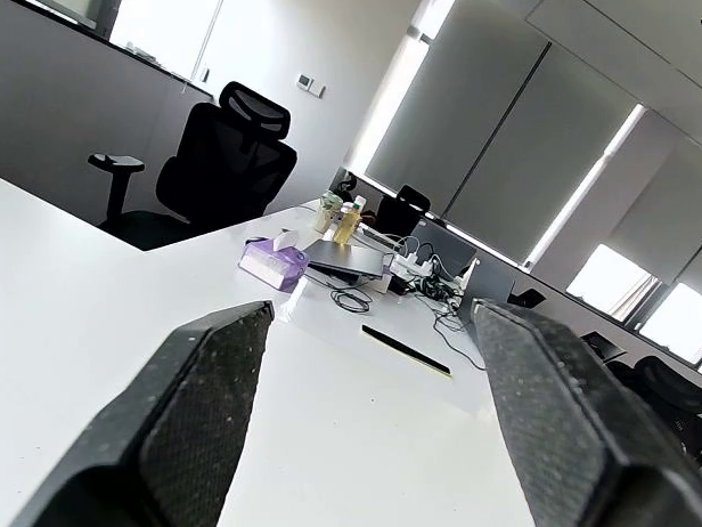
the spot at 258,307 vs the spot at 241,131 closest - the spot at 258,307
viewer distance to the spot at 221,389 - 7.1 centimetres
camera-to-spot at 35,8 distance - 108.5 centimetres
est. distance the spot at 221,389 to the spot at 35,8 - 157.0 centimetres
